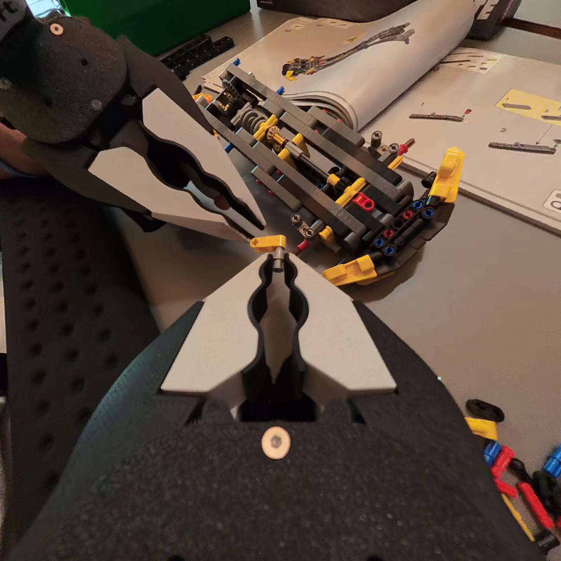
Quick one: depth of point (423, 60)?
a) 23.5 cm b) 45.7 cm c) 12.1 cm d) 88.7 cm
a) 23.5 cm
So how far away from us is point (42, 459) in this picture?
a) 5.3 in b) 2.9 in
a) 5.3 in
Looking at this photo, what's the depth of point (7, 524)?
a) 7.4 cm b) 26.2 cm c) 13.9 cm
c) 13.9 cm
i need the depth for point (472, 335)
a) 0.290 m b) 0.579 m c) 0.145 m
c) 0.145 m
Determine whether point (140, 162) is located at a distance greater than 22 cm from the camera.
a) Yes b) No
b) No
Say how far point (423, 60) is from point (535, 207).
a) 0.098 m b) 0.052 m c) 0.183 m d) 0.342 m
c) 0.183 m
